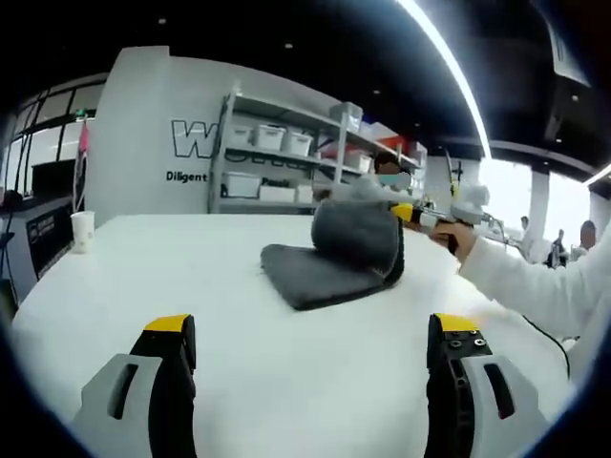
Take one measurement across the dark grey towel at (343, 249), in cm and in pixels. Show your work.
Actual span ≈ 25.3 cm
Endpoints: (264, 270), (402, 234)
Apparent span = √((402 - 264)² + (270 - 234)²) = 143 px
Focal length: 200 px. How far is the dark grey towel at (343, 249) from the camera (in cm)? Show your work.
Distance from the camera = focal length · actual span / apparent span = 200 · 25.3 / 143 = 35.4 cm
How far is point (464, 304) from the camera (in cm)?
27.7
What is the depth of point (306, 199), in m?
2.752
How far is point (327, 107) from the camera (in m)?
3.041
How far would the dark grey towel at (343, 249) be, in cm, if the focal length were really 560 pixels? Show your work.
Distance from the camera = focal length · actual span / apparent span = 560 · 25.3 / 143 = 99.1 cm
